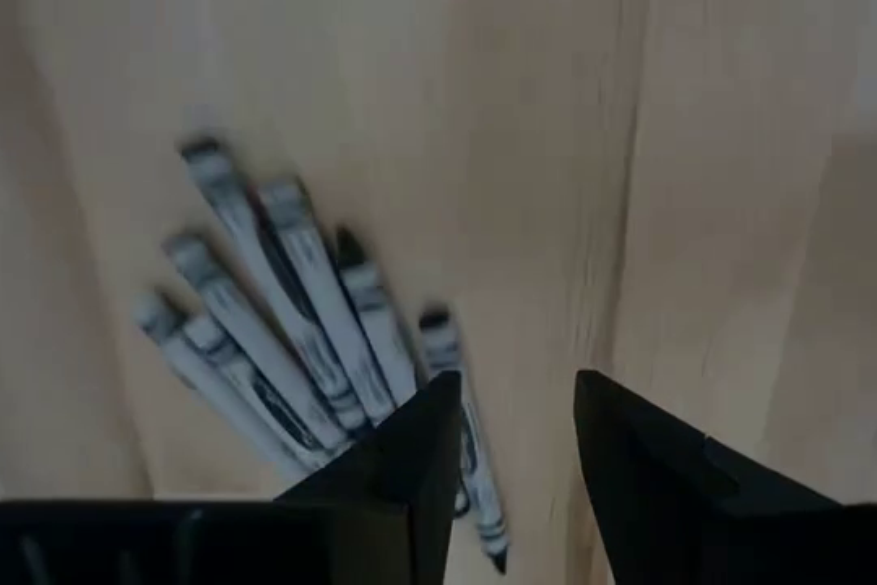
Would moving right or moving left take the gripper toward the grey-white crayon at column 285, row 202?
left

Along the horizontal axis, is the gripper to the left of the grey crayon at column 216, row 177? (yes/no)
no

If the gripper moves 0.49 inches forward, will its fingertips overshoot the grey crayon at column 216, row 177? (yes/no)
no

